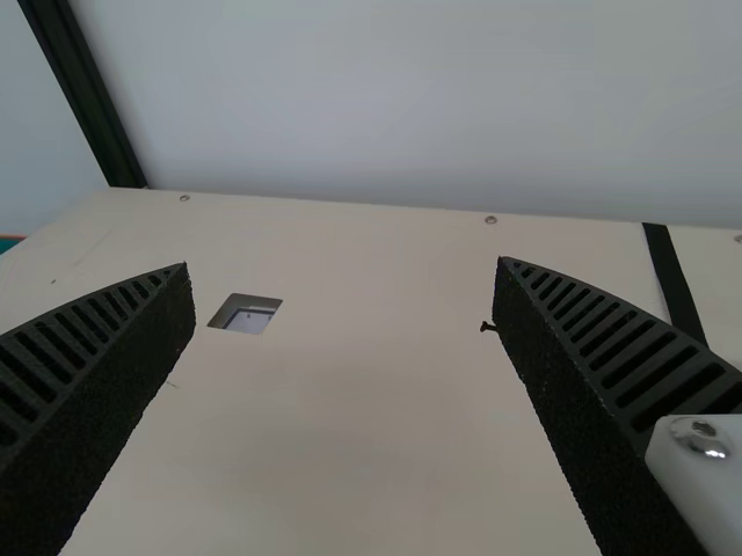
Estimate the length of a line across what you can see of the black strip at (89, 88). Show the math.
Physical span ~ 5.5 cm
Endpoints: (68, 100), (103, 82)
Span in the image = sqrt((103 - 68)**2 + (100 - 82)**2) = 39 px
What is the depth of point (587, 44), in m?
0.467
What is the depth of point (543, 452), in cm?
31.3
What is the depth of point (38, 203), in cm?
84.1
